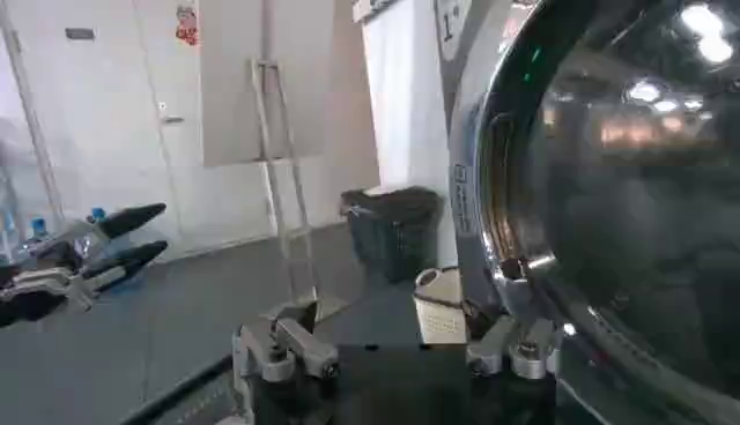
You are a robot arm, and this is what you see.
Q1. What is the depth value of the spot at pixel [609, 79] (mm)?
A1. 364

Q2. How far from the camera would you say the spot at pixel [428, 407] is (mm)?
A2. 136

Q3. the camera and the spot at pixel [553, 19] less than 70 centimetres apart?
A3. Yes.

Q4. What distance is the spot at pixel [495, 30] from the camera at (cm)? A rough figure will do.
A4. 39

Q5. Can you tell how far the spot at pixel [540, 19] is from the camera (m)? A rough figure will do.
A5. 0.36

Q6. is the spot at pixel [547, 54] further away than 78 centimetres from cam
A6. No.

